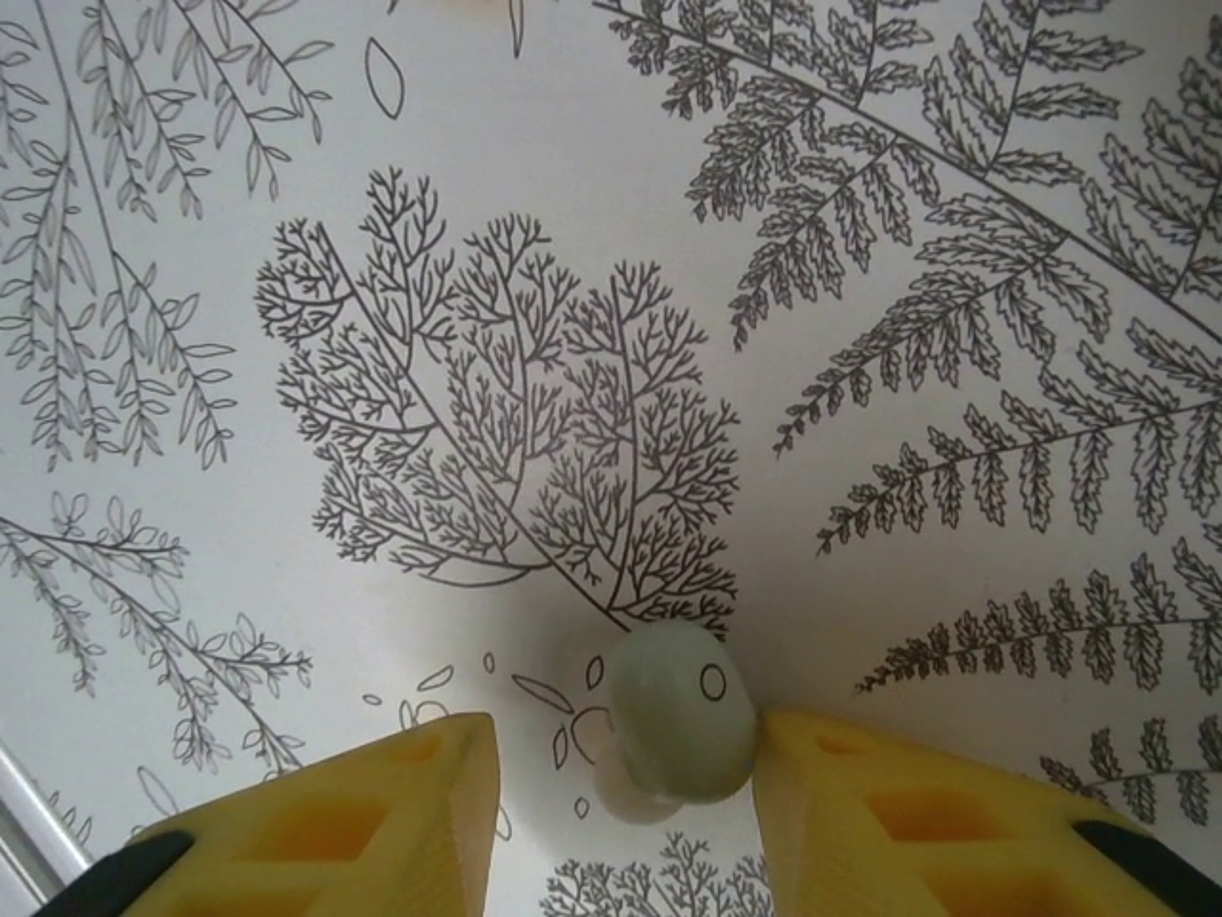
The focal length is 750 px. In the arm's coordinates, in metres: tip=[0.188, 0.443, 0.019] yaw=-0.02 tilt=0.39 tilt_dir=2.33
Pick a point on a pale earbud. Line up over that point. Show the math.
Pale earbud: at (669, 738)
Going straight down, the gripper lands at: (626, 742)
Error right in the image: about 0.007 m
Error up in the image: about 0.004 m
Image right, in the arm's axes = (cos(yaw), sin(yaw)) = (cos(-0.02), sin(-0.02)) = (1.000, -0.020)
Image up, in the arm's axes = (-sin(yaw), cos(yaw)) = (0.020, 1.000)
Move = error right * image right + error up * image up = 0.007 * (1.000, -0.020) + 0.004 * (0.020, 1.000) = (0.007, 0.004) m
Target = tip + move = (0.188, 0.443) + (0.007, 0.004) = (0.195, 0.447) m
Length of the move = sqrt(0.007^2 + 0.004^2) = 0.008 m
Lined up before moving (within 0.02 m)? 0.008 < 0.02, so yes
